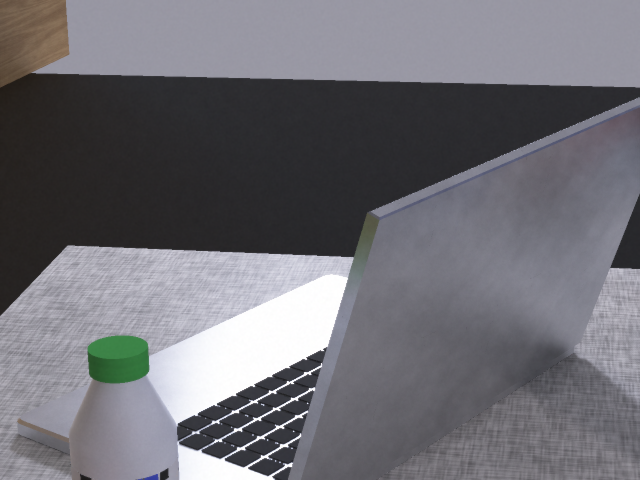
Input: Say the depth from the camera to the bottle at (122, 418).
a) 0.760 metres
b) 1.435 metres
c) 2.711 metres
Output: a)
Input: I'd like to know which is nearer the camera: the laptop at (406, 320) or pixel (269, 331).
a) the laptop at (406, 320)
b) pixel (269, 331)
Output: a)
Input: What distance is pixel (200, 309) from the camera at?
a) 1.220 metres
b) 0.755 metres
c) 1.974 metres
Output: a)
